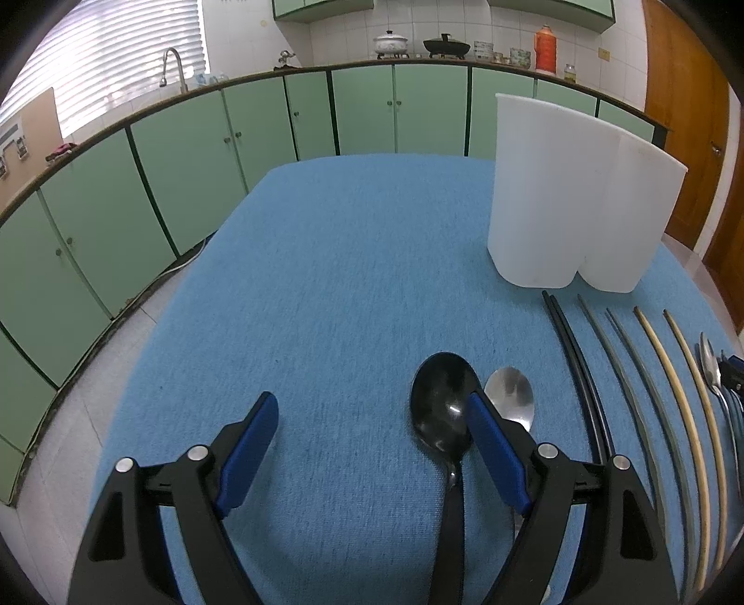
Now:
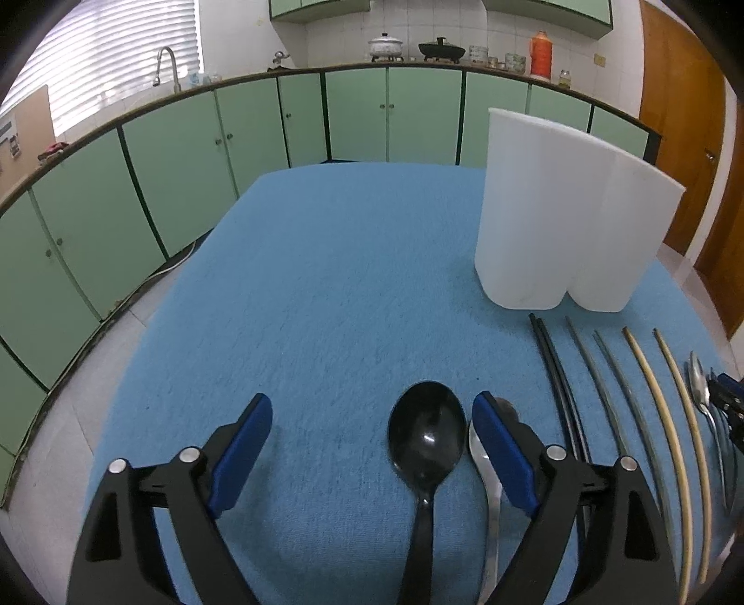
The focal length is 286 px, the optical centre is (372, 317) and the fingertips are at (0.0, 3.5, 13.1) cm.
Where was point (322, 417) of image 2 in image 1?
[339, 393]
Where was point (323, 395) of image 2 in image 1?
[340, 372]
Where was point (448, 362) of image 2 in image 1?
[465, 338]
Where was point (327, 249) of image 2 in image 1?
[338, 235]
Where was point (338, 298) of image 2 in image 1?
[352, 281]
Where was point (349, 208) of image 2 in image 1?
[358, 196]
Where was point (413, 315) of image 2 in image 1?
[429, 295]
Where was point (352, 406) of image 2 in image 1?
[369, 381]
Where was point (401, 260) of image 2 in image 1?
[414, 245]
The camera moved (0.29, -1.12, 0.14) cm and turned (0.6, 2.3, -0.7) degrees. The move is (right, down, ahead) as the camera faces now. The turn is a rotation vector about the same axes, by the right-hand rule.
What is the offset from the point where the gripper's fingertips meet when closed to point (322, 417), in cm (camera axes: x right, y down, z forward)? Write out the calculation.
In image 1: (339, 393)
Lens distortion: too large to triangulate
Estimated depth ≈ 13.3 cm
Right of the camera ≈ -2.4 cm
Down from the camera ≈ 5.0 cm
Offset = (right, down, depth) − fingertips = (-2.4, 5.0, 13.3) − (0.0, 3.5, 13.1) = (-2.4, 1.5, 0.2) cm
If I closed now, would that point be between the fingertips? maybe
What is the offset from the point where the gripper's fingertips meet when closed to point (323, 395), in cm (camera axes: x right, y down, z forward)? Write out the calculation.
In image 1: (340, 372)
Lens distortion: too large to triangulate
Estimated depth ≈ 14.1 cm
Right of the camera ≈ -2.5 cm
Down from the camera ≈ 4.0 cm
Offset = (right, down, depth) − fingertips = (-2.5, 4.0, 14.1) − (0.0, 3.5, 13.1) = (-2.5, 0.5, 1.0) cm
If I closed now, would that point be between the fingertips? maybe
